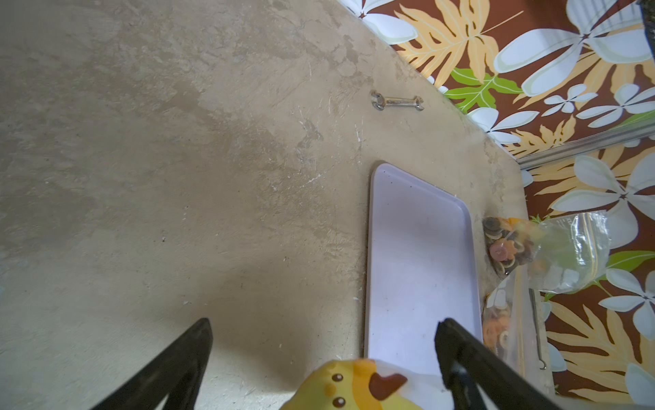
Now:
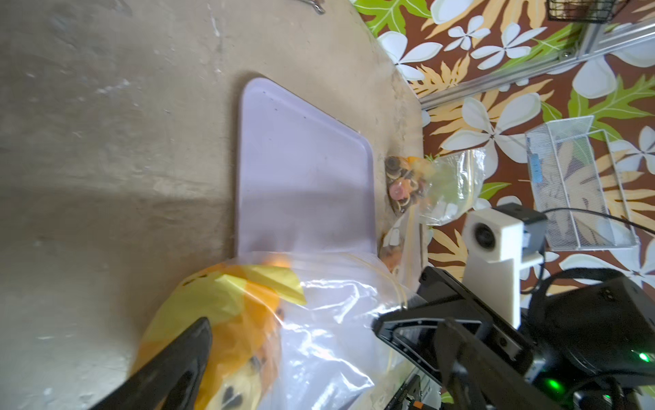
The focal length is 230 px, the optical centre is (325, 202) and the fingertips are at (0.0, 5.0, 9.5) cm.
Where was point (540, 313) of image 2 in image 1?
out of view
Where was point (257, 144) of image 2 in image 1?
[380, 208]
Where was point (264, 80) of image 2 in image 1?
[386, 164]
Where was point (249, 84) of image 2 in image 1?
[377, 168]
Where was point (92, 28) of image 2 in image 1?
[309, 150]
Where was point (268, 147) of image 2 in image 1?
[387, 210]
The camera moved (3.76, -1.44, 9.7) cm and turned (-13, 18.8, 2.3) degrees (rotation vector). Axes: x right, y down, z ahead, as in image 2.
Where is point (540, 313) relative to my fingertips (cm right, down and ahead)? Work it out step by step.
Same point in image 1: out of view, so can't triangulate
Depth by eye ≈ 20.9 cm
Right of the camera ≈ 19.6 cm
Down from the camera ≈ 9.4 cm
Offset = (right, down, depth) − fingertips = (19.6, 9.4, 20.9) − (0.0, 5.0, 9.5) = (19.6, 4.4, 11.4) cm
Would the fingertips close on that exact spot? no
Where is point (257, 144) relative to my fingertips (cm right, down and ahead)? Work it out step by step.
Same point in image 1: (380, 208)
Lens distortion: small
With the camera's turn undone = (380, 208) rotated by (13, -18.8, -2.3) degrees = (303, 154)
Parallax in x = 303 − 257 = 46 px
Pixels from centre = 303 − 325 = -22 px
Depth = (focal length × move right − pixels from centre × move ahead) ÷ parallax = (230 × 3.76 − (-22) × 9.7) ÷ 46 = (864.8 − (-213.4)) ÷ 46 = 1078.2 ÷ 46 = 23.4 cm
Right of the camera ≈ -7.0 cm
Down from the camera ≈ -5.6 cm
Offset = (right, down, depth) − fingertips = (-7.0, -5.6, 23.4) − (0.0, 5.0, 9.5) = (-7.0, -10.6, 13.9) cm
Would the fingertips close on that exact spot? no
